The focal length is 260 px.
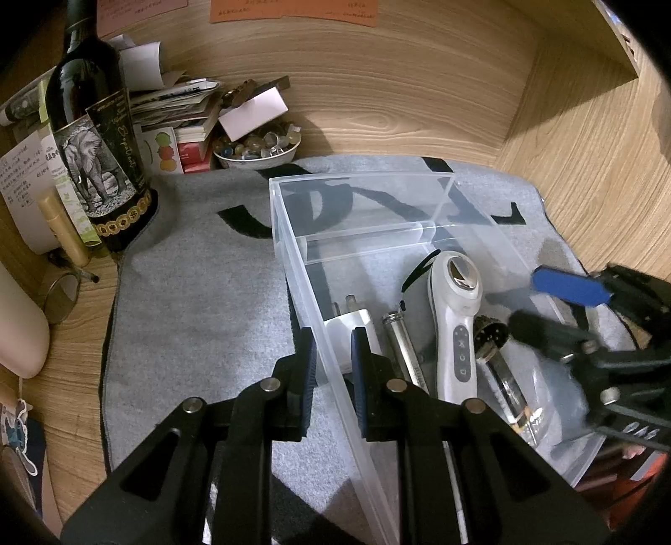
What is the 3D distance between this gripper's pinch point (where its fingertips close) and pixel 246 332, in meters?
0.074

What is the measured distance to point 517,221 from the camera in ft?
1.025

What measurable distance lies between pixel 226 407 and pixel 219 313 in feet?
0.390

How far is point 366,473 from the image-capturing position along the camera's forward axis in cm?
7.5

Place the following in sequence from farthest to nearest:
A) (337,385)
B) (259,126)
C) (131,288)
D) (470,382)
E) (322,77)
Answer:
(322,77) > (259,126) > (131,288) > (470,382) > (337,385)

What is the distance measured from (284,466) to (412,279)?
169 millimetres

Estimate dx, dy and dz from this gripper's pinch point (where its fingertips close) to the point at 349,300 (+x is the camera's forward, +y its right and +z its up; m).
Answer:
(0.055, 0.011, 0.013)

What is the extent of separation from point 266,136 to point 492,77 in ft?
1.283

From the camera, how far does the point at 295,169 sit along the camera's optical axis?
27.2 centimetres

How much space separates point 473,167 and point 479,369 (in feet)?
1.130

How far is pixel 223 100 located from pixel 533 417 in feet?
1.345

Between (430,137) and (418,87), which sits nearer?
(418,87)

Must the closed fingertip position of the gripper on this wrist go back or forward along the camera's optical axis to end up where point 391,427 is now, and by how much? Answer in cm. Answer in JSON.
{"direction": "back", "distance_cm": 6.8}

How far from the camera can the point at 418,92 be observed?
0.306m

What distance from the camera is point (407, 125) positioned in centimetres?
35.2

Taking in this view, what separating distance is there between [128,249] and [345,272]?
0.633ft

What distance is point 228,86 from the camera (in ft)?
0.803

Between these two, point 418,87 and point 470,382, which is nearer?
point 470,382

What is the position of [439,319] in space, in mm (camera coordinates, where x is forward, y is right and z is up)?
(171, 75, -34)

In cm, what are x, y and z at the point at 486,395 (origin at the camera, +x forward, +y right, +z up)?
(15.5, 11.6, -9.5)

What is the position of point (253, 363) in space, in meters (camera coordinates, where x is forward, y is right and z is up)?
(0.157, -0.054, -0.061)

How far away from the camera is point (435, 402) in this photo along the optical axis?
70 mm

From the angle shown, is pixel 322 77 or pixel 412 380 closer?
pixel 412 380

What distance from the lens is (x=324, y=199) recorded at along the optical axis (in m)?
0.183

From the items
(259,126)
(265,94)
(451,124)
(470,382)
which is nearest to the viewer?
(470,382)

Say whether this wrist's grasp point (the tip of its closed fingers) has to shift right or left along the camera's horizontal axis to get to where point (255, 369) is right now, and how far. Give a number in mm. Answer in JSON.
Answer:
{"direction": "left", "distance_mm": 52}

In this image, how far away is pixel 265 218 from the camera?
0.238m
